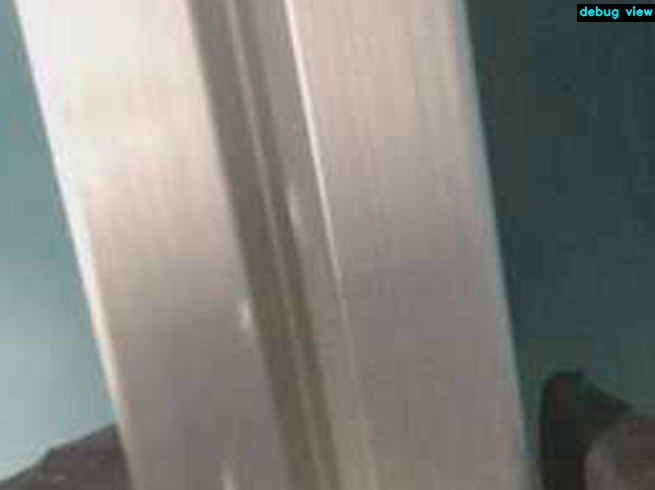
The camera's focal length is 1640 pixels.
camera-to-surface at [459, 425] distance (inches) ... 4.8
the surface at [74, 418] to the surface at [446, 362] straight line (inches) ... 2.8
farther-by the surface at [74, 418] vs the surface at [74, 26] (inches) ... 2.5
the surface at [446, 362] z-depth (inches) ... 4.8
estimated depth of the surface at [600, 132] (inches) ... 7.1
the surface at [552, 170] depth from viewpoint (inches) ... 7.2
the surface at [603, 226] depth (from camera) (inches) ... 7.2
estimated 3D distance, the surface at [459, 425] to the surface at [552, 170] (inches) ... 2.6
